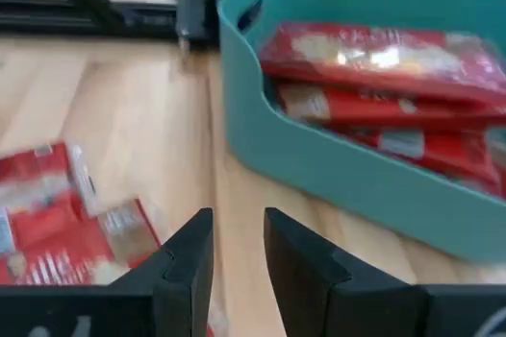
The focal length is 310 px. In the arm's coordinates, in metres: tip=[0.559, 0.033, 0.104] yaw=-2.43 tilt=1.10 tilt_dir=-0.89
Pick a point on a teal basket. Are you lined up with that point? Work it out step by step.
Teal basket: at (463, 221)
Where the gripper would land, going straight down: (216, 315)
Error right in the image ≈ 0.146 m
Error up in the image ≈ 0.043 m
Image right, in the arm's axes = (cos(yaw), sin(yaw)) = (cos(-2.43), sin(-2.43)) = (-0.757, -0.653)
Image up, in the arm's axes = (-sin(yaw), cos(yaw)) = (0.653, -0.757)
Move = error right × image right + error up × image up = 0.146 × (-0.757, -0.653) + 0.043 × (0.653, -0.757) = (-0.082, -0.128) m
New position = tip + move = (0.559, 0.033) + (-0.082, -0.128) = (0.477, -0.095) m
Length of the move = √((-0.082)² + (-0.128)²) = 0.152 m
Lined up (within 0.02 m)? 0.152 ≥ 0.02, so no
